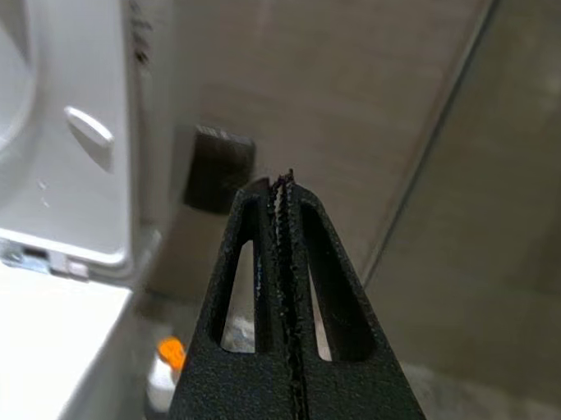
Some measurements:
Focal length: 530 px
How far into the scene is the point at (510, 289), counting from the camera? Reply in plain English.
I'd estimate 87.9 cm.
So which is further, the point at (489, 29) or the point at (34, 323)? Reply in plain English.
The point at (489, 29).
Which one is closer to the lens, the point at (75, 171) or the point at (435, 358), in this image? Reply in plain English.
It's the point at (75, 171).
